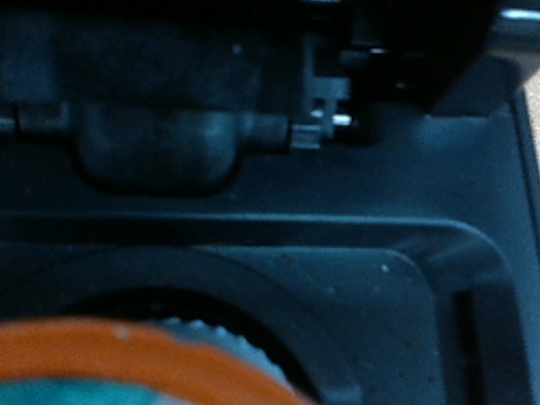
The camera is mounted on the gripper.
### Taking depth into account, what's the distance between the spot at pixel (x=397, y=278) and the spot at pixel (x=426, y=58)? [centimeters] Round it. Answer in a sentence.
The straight-line distance between the spot at pixel (x=397, y=278) and the spot at pixel (x=426, y=58) is 3 centimeters.

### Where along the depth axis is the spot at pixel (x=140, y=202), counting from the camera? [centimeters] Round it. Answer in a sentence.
Relative to the camera, the spot at pixel (x=140, y=202) sits at a depth of 9 centimeters.

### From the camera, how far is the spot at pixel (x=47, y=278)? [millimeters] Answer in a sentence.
The z-distance from the camera to the spot at pixel (x=47, y=278) is 85 millimeters.

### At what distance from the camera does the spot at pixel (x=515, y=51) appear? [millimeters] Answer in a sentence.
Along the camera's viewing axis, the spot at pixel (x=515, y=51) is 86 millimeters out.

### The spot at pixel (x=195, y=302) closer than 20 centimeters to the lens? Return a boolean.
True

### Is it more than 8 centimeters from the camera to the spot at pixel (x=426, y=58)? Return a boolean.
True

